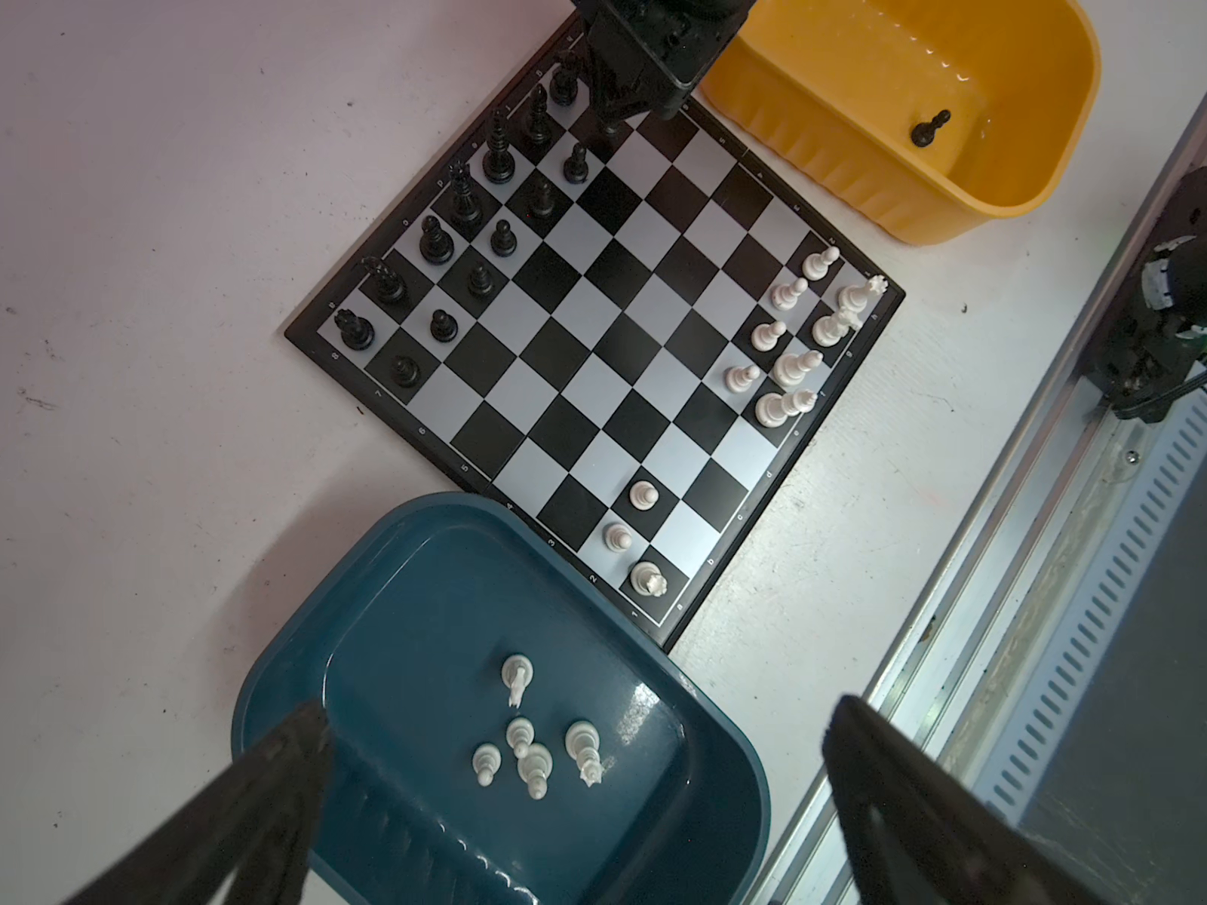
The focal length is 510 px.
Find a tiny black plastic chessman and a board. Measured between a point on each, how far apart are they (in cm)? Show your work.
Tiny black plastic chessman: pixel (437, 246), depth ≈ 29.4 cm
Board: pixel (573, 397), depth ≈ 30.8 cm
Gap across the image ≈ 11.3 cm
Depth gap = 30.8 - 29.4 = 1.4 cm
Distance = √(gap across the image² + depth gap²) = √(11.3² + 1.4²) = 11.4 cm
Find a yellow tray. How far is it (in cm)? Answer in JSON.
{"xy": [835, 73], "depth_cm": 36.7}
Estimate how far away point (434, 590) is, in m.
0.298
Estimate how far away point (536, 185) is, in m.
0.301
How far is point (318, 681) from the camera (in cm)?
28.3
